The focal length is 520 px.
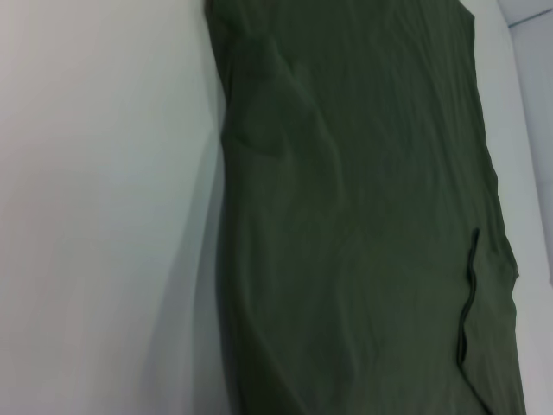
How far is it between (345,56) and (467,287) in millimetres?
248

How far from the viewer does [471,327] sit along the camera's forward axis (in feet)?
1.536

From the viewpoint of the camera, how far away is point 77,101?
0.186 metres

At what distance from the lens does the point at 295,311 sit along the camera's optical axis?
259 mm

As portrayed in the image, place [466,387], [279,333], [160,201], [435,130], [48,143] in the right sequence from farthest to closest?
[435,130] > [466,387] > [279,333] > [160,201] > [48,143]

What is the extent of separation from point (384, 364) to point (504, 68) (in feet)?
2.631

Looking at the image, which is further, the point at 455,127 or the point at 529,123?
the point at 529,123

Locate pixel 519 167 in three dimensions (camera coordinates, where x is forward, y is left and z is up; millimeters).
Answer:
(860, -403, 70)

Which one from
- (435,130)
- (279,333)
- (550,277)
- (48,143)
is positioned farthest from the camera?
(550,277)

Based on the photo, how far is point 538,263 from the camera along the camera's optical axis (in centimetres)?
80.8

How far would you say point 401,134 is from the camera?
0.445m

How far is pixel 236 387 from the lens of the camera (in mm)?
218

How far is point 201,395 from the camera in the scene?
7.98 inches

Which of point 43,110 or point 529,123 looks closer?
point 43,110

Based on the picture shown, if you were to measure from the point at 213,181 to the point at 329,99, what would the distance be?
14.4cm

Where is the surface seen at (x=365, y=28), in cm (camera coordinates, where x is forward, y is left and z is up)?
(43.4, -7.7, 14.9)

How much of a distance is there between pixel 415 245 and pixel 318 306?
0.162 m

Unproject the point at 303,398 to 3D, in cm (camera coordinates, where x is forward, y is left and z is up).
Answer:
(25.1, -1.6, -8.9)

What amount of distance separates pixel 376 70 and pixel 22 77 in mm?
318

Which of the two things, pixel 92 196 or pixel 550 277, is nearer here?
pixel 92 196

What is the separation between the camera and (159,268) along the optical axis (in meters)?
0.199

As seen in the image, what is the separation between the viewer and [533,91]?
1.031 m

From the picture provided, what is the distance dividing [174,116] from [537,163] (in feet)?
3.018
